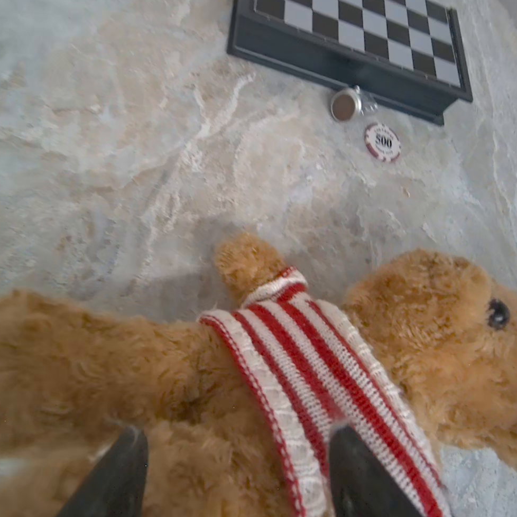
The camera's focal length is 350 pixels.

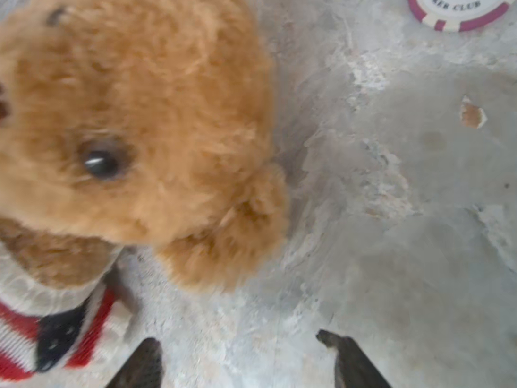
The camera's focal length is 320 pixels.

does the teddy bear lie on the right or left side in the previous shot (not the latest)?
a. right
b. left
a
